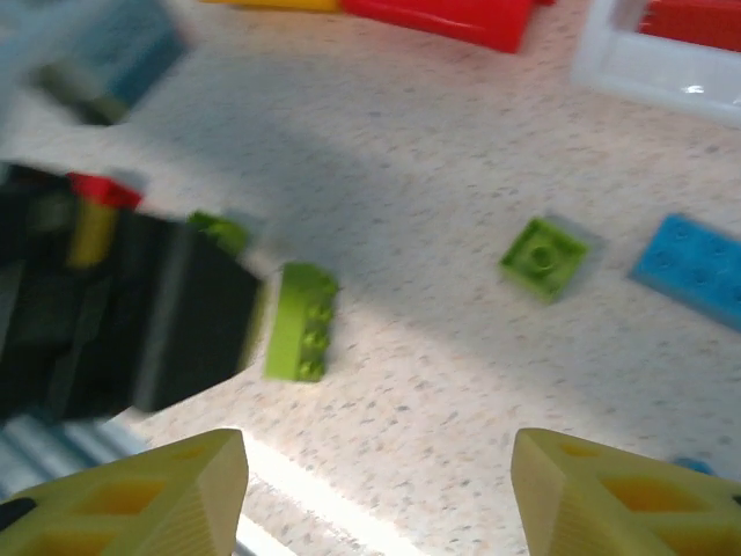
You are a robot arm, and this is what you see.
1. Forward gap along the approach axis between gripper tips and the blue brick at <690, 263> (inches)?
4.8 inches
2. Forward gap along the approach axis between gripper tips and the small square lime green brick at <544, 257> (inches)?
5.5 inches
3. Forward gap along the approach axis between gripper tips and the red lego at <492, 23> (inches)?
8.5 inches
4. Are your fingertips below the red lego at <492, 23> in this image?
yes
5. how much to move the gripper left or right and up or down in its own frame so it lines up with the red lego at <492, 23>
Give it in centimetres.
right by 6.4 centimetres, then up by 9.0 centimetres
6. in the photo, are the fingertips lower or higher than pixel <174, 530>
higher
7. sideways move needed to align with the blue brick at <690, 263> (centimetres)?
right by 14.4 centimetres
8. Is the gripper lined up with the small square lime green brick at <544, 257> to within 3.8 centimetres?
no
